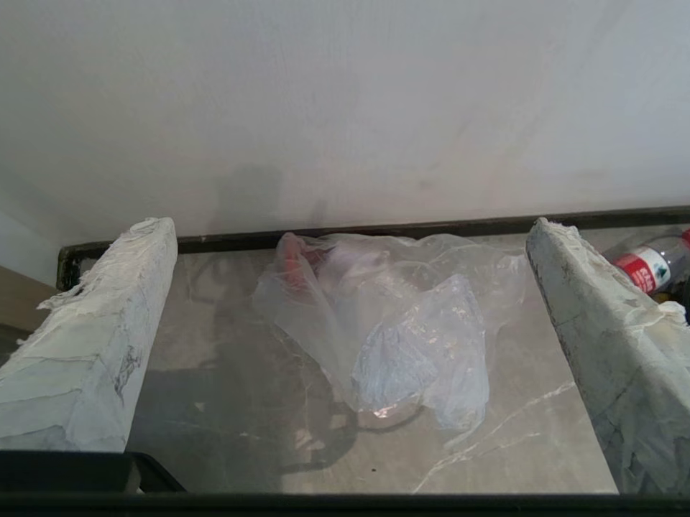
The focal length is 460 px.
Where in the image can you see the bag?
(387, 315)

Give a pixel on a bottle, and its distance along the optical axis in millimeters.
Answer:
(652, 262), 658 millimeters

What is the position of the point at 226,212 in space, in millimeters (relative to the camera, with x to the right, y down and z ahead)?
(-165, -63, 636)

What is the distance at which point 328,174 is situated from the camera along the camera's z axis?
0.549m

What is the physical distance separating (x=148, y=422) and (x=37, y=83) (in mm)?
470

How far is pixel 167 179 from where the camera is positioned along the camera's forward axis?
53.6 cm

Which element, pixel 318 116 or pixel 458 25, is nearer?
pixel 458 25

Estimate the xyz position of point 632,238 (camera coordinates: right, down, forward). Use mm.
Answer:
(431, -31, 721)

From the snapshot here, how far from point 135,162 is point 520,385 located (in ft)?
1.858

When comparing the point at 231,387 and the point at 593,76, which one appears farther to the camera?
the point at 231,387

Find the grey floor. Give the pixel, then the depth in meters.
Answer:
(228, 401), 0.650 meters

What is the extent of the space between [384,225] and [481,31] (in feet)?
1.237

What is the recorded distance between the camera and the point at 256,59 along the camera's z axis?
364mm

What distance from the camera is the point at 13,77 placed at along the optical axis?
1.181 ft

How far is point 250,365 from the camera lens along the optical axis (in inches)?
26.17

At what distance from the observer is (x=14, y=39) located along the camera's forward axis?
32.4cm

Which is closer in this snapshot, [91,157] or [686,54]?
[686,54]

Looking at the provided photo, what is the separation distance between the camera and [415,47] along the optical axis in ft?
1.198

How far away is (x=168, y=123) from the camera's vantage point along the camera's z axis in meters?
0.432

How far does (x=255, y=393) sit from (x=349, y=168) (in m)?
0.343
